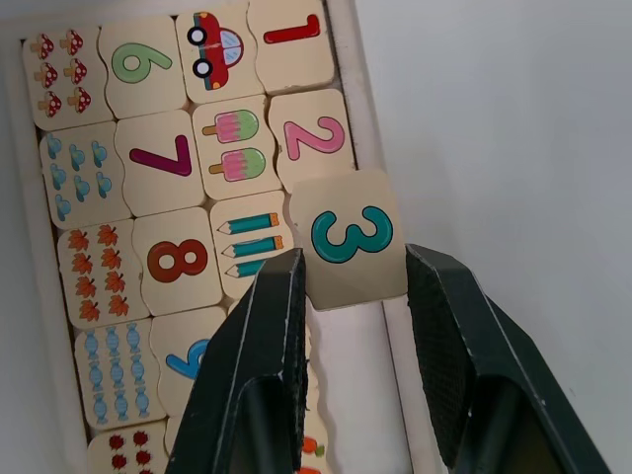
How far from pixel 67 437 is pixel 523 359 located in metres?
0.155

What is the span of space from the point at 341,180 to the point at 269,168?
4.4 centimetres

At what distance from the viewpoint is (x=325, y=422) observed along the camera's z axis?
13.9 centimetres

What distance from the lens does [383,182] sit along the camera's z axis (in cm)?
10.1

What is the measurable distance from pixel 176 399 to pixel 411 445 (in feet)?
0.288

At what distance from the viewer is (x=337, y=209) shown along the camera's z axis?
0.100 m

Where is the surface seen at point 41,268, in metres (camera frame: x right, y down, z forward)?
(-0.099, 0.012, 0.138)

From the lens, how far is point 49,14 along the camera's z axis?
0.455 feet

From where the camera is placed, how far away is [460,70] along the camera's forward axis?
14.2cm

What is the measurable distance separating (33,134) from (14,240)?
3.9 centimetres

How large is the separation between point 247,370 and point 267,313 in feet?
0.041

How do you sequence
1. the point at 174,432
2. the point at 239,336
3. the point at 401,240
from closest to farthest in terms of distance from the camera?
the point at 239,336 < the point at 401,240 < the point at 174,432

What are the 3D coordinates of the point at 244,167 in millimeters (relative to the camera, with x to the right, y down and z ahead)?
(-25, -25, 137)

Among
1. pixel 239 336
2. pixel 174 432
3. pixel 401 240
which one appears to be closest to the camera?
pixel 239 336

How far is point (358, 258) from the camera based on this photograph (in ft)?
0.322

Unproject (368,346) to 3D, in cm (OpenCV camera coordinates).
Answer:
(2.0, 4.0, 14.0)

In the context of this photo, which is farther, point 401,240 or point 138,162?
point 138,162

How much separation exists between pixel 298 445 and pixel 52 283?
11.6 cm

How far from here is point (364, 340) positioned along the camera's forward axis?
14.0 centimetres

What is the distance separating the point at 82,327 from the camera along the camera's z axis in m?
0.135

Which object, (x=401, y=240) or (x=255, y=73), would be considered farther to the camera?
(x=255, y=73)

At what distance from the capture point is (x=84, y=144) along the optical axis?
5.35 inches

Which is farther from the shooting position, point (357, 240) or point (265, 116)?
point (265, 116)
